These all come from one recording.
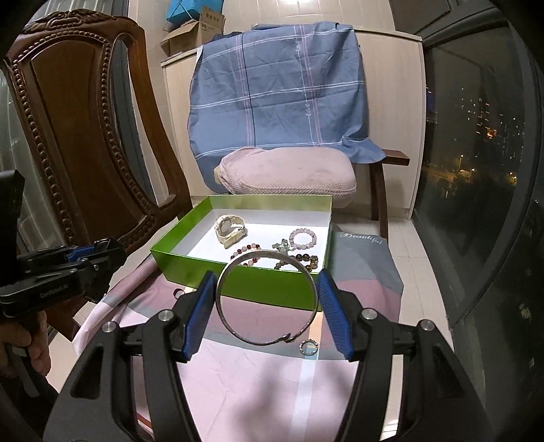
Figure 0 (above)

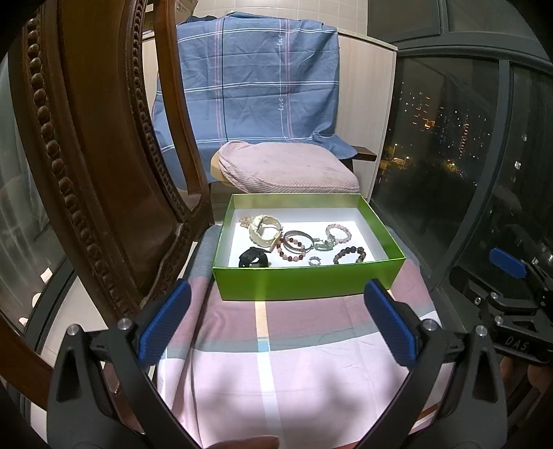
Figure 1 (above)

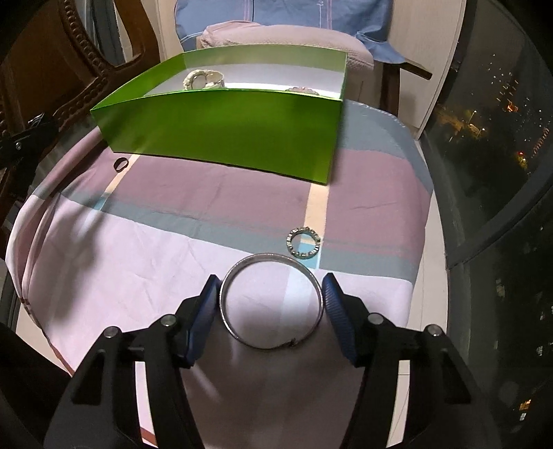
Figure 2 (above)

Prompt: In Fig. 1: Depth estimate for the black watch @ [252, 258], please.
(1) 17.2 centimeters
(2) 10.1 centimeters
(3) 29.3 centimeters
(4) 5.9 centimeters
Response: 3

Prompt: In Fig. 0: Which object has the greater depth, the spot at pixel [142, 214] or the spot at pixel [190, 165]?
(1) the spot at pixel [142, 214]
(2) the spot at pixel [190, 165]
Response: 2

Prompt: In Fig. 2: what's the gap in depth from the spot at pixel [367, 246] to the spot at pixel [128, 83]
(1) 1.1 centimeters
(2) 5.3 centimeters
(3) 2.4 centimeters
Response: 2

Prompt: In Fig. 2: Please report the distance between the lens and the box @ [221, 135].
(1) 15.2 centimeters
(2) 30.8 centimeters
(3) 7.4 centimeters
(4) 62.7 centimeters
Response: 1

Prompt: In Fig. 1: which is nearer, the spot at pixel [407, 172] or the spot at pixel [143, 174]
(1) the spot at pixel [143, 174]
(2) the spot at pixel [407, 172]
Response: 1

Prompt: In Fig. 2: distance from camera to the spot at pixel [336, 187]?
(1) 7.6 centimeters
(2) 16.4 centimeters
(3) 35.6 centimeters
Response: 2

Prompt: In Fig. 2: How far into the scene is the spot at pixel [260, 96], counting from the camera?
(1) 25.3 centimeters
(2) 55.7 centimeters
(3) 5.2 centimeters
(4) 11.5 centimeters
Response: 4

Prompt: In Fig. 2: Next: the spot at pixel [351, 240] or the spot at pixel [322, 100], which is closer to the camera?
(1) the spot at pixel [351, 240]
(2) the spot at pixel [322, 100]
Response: 2

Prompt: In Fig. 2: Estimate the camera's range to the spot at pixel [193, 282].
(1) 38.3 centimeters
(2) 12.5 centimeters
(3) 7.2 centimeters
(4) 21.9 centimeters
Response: 2

